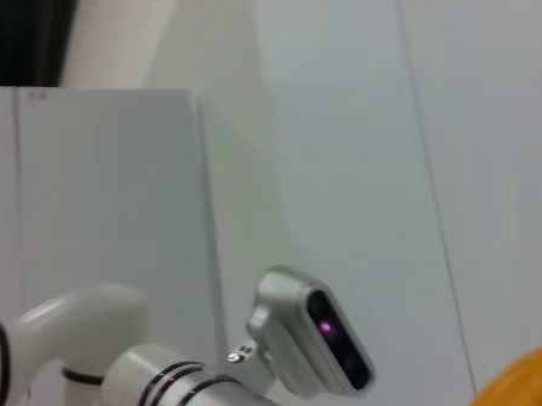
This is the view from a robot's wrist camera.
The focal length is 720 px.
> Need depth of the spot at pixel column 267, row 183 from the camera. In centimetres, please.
Estimated at 113.9cm.
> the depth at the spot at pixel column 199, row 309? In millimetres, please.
Approximately 1389mm.
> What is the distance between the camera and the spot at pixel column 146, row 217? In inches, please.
The camera is 56.5in from the spot at pixel column 146, row 217.
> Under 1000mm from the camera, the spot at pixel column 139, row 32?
no
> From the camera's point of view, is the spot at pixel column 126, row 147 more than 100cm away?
yes
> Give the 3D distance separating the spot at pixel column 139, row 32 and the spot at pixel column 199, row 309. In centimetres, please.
~92.4cm
